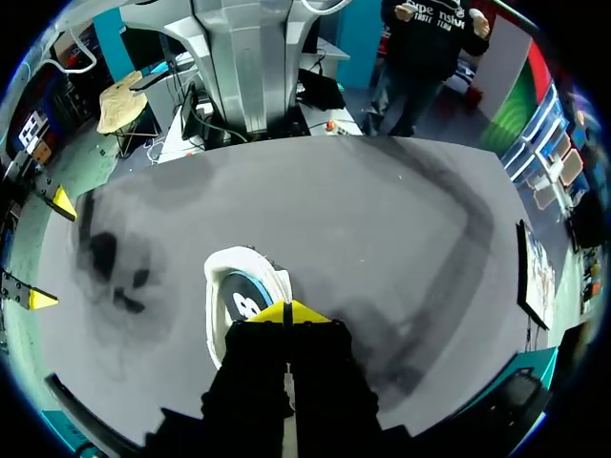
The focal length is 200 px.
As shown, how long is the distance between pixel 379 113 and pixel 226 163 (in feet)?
3.532

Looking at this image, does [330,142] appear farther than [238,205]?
Yes

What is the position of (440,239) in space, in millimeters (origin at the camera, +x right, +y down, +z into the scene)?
(252, 20, 292)

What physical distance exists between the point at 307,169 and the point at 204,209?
18.7 cm

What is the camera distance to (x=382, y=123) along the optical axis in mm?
1112

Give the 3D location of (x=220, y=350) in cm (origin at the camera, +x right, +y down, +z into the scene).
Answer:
(-7.0, 11.1, 14.9)

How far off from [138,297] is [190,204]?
0.588 feet

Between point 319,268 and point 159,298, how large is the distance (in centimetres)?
24.0

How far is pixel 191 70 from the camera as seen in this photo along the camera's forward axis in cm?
63.3

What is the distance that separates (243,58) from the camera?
0.401m

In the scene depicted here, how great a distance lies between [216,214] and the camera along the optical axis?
0.298 m

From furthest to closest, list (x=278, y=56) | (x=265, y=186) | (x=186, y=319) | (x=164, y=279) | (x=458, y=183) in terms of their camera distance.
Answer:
1. (x=278, y=56)
2. (x=458, y=183)
3. (x=265, y=186)
4. (x=164, y=279)
5. (x=186, y=319)

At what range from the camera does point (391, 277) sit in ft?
0.867

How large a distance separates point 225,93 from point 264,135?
0.224 metres

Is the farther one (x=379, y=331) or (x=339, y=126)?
(x=339, y=126)

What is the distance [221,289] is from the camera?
0.584ft

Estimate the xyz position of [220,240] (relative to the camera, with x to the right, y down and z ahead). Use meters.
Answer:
(-0.113, 0.018, 0.279)

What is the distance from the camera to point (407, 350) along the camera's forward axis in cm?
21.6

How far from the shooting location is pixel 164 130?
94.2 centimetres

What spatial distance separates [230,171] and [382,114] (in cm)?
109.7

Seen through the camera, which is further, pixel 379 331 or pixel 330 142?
pixel 330 142

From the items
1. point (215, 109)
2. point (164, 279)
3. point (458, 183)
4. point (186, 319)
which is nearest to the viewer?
point (186, 319)

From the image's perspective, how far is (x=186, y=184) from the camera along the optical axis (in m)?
0.323
